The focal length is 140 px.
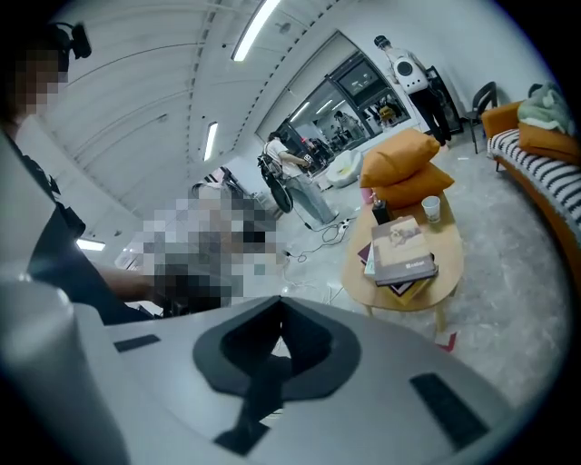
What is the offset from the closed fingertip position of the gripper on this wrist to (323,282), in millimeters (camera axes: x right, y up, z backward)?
(383, -403, -1133)

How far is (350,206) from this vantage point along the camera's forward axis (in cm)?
190.3

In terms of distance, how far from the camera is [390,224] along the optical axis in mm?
418

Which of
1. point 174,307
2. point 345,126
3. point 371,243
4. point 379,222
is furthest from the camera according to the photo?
point 345,126

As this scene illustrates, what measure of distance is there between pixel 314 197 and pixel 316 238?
0.576 meters

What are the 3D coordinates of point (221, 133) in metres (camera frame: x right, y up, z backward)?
(-1.644, 2.683, -2.987)

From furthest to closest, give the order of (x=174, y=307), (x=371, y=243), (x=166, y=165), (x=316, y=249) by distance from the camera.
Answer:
1. (x=166, y=165)
2. (x=316, y=249)
3. (x=371, y=243)
4. (x=174, y=307)

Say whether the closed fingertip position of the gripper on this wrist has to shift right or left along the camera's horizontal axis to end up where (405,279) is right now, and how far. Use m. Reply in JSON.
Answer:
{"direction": "right", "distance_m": 0.311}

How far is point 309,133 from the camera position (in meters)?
3.353

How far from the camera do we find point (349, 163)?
8.085 feet

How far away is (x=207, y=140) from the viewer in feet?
7.736

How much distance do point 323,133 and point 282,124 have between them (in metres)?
1.172

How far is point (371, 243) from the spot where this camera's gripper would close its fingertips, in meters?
0.495

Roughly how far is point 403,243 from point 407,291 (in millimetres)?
143

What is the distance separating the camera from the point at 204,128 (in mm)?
2327

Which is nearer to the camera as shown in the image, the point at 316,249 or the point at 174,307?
the point at 174,307

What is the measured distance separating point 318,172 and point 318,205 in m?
2.267

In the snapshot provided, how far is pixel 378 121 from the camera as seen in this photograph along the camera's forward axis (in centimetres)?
214.7

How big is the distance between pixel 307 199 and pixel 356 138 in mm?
2687

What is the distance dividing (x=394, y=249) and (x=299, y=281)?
1256mm

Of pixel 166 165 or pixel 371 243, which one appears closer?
pixel 371 243

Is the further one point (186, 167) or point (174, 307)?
point (186, 167)

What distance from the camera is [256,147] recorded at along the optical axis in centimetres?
398.6

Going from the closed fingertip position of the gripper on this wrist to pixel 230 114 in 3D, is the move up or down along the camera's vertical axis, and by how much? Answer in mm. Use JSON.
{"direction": "up", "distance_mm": 2916}

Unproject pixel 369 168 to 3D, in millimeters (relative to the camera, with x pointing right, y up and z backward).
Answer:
(393, 305, -534)

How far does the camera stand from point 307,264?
1632mm

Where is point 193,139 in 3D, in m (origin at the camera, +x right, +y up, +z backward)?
(-1.990, 2.113, -2.351)
